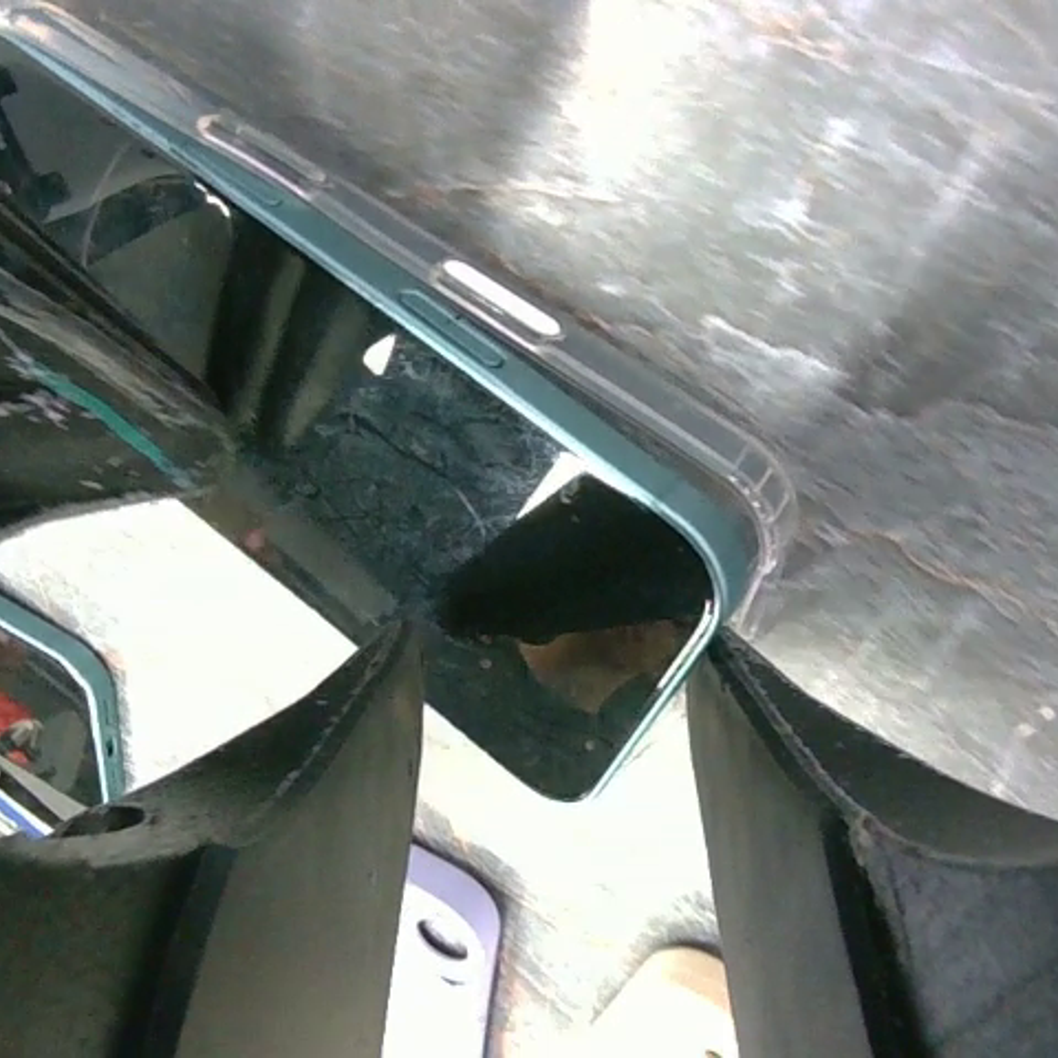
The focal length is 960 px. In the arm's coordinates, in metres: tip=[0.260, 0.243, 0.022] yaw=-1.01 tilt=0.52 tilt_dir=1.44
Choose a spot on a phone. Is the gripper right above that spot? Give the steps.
Phone: at (486, 479)
Where the gripper would land: (569, 623)
Error right in the picture: about -0.015 m
Error up in the picture: about 0.021 m
Picture right, in the arm's axes = (cos(yaw), sin(yaw)) = (cos(-1.01), sin(-1.01)) = (0.532, -0.847)
Picture up, in the arm's axes = (-sin(yaw), cos(yaw)) = (0.847, 0.532)
Move = error right * picture right + error up * picture up = -0.015 * (0.532, -0.847) + 0.021 * (0.847, 0.532) = (0.010, 0.024) m
New position = tip + move = (0.260, 0.243) + (0.010, 0.024) = (0.270, 0.267) m
Distance to move = sqrt(0.010^2 + 0.024^2) = 0.026 m
Lined up (within 0.02 m)? 0.026 >= 0.02, so no
